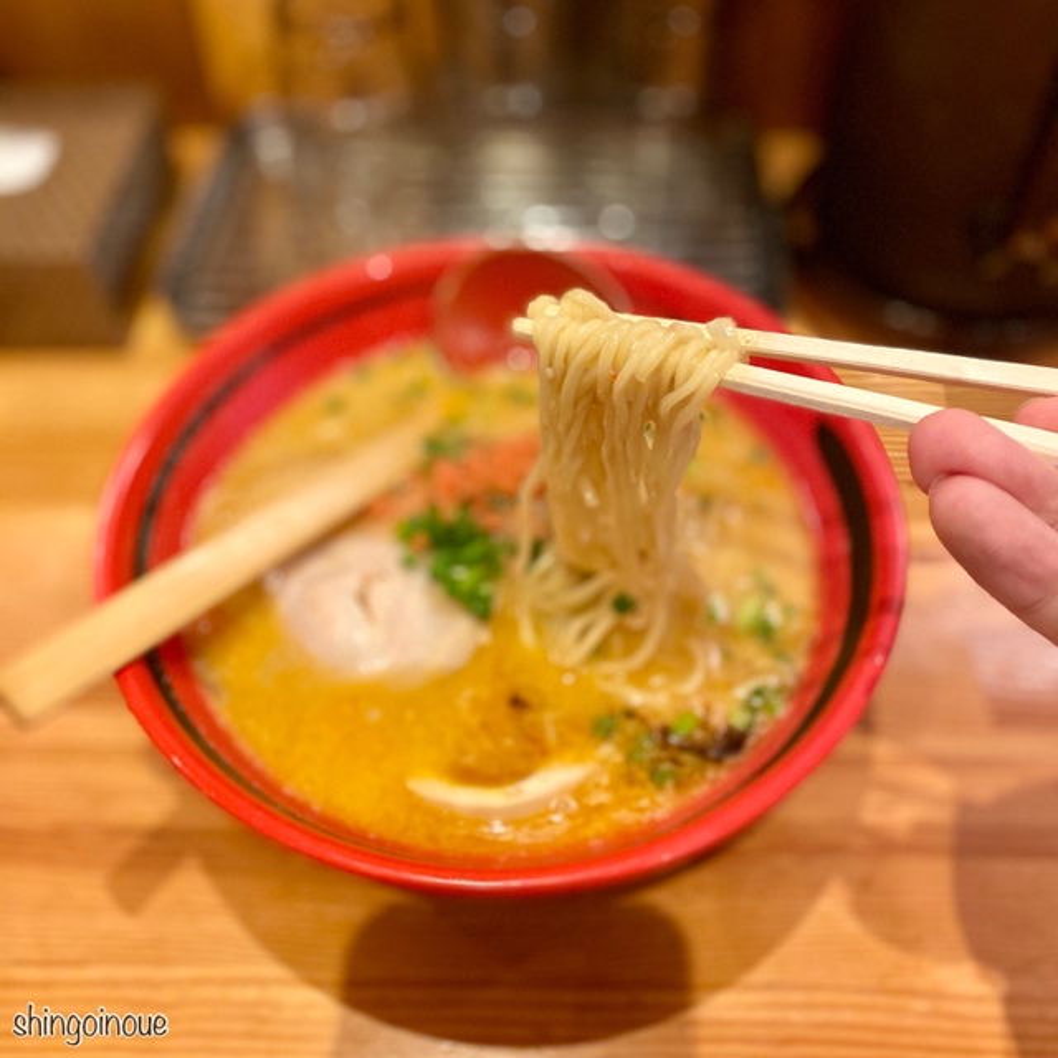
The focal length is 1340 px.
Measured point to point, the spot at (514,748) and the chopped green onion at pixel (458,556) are 5.6 centimetres apart.
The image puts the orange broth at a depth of 35.2 centimetres.
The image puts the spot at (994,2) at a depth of 37.0 centimetres.
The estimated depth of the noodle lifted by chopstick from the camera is 32.6 centimetres.
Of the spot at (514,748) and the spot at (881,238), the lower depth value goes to the spot at (514,748).
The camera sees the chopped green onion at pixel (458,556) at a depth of 36.3 centimetres.
